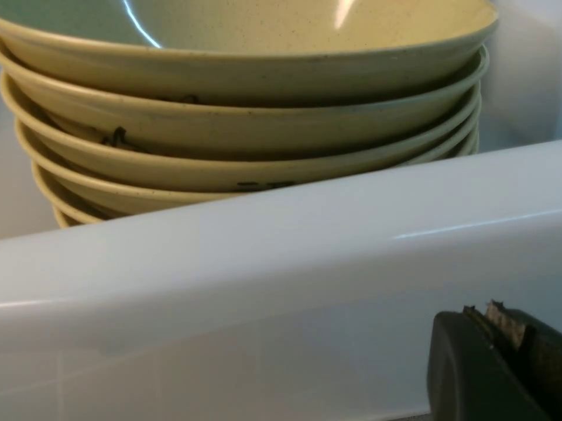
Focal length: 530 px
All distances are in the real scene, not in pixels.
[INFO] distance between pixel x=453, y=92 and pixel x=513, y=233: 0.073 metres
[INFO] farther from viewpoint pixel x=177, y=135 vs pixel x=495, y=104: pixel x=495, y=104
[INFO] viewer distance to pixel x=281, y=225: 0.121 metres
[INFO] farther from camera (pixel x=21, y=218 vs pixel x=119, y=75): pixel x=21, y=218
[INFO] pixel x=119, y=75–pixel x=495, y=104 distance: 0.352 metres
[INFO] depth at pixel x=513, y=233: 0.114 metres
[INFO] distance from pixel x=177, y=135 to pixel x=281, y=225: 0.060 metres
